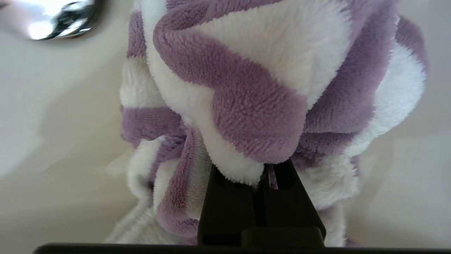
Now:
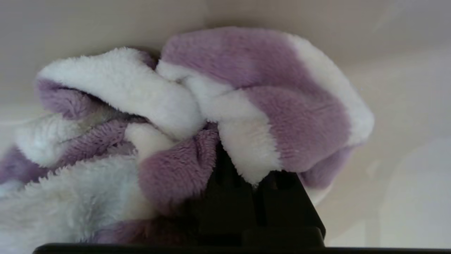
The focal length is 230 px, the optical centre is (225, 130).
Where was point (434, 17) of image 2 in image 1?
out of view
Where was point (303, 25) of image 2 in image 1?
out of view
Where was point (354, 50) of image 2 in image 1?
out of view
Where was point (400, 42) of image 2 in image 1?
out of view
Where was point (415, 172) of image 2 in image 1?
out of view
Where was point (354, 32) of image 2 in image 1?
out of view
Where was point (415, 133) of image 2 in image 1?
out of view
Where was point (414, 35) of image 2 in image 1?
out of view
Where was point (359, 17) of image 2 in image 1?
out of view
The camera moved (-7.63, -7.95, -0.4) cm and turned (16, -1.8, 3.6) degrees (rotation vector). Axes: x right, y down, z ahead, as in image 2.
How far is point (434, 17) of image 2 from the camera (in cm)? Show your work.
Same point in image 1: out of view, so can't triangulate
Estimated depth ≈ 13.7 cm
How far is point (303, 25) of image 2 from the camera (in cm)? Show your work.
Same point in image 1: out of view, so can't triangulate
Estimated depth ≈ 14.3 cm
